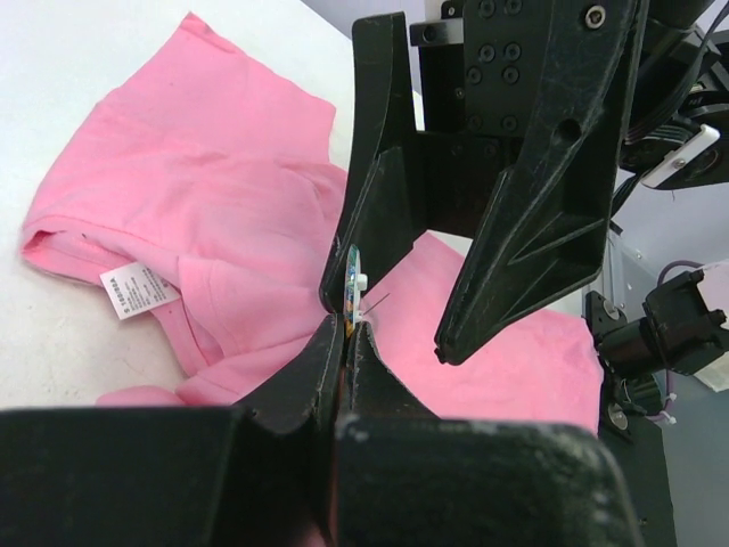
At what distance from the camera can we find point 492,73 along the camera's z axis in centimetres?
17.0

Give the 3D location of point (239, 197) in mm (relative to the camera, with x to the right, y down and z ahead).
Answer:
(-107, -70, 390)

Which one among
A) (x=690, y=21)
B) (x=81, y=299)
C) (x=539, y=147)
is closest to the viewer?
(x=539, y=147)

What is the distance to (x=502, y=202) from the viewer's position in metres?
0.144

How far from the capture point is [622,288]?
669 mm

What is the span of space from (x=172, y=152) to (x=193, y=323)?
16.0 cm

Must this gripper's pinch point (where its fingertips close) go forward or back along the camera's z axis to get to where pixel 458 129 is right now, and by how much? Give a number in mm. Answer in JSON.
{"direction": "forward", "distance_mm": 49}

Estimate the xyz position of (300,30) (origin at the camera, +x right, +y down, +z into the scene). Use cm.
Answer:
(-8.0, -32.1, 57.4)

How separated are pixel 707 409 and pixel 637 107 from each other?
57.8cm

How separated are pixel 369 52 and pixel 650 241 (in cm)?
75.0

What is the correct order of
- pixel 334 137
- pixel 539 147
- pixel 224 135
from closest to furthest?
pixel 539 147
pixel 224 135
pixel 334 137

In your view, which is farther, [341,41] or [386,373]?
[341,41]

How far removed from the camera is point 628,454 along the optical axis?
482mm

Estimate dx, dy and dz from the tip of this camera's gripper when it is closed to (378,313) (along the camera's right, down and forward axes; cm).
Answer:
(2.0, 1.5, 25.4)

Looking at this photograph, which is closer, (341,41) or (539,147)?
(539,147)

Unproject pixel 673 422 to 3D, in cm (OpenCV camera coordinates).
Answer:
(38.8, 17.9, 55.1)

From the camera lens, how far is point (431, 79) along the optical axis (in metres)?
0.198

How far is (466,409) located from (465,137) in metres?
0.278

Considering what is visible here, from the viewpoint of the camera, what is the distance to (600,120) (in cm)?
14.5

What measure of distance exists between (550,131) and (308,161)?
0.345 metres

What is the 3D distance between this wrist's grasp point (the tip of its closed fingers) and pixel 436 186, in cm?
9.5

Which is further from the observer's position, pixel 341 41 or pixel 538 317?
pixel 341 41

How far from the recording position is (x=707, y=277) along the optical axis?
1.446ft

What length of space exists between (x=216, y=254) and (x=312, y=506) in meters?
0.305

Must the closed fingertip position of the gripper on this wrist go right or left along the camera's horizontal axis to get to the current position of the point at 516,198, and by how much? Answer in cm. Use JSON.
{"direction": "right", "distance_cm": 5.4}

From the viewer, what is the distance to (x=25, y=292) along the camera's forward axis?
271mm

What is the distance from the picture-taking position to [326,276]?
6.91 inches
